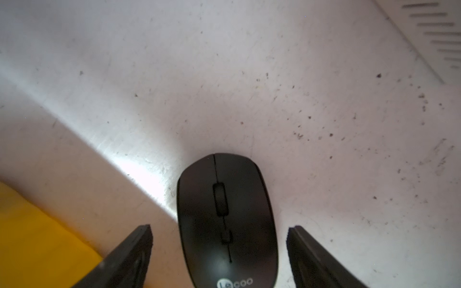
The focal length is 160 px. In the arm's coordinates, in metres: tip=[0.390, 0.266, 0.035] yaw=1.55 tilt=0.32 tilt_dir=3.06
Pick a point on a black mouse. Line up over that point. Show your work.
Black mouse: pixel (227, 219)
Spot straight below the gripper: (224, 235)
Error right in the picture ≈ 0.001 m
Error up in the picture ≈ 0.012 m
Picture right, in the arm's axes = (cos(yaw), sin(yaw)) = (cos(1.55), sin(1.55)) = (0.021, 1.000)
Picture up, in the arm's axes = (-sin(yaw), cos(yaw)) = (-1.000, 0.021)
Move = error right × picture right + error up × picture up = 0.001 × (0.021, 1.000) + 0.012 × (-1.000, 0.021) = (-0.012, 0.001) m
Goal = tip + move = (0.390, 0.266) + (-0.012, 0.001) = (0.378, 0.267) m
Length of the move = √((-0.012)² + 0.001²) = 0.012 m
Lined up to begin with (within 0.02 m)? 0.012 < 0.02, so yes
